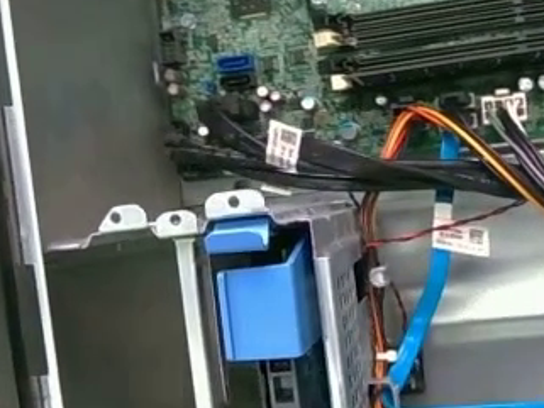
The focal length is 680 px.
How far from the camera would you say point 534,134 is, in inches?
~11.7 inches
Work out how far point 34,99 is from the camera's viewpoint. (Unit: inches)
~8.1 inches
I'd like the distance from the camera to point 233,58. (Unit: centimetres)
~33.0 centimetres
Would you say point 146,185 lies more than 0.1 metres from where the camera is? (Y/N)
Y
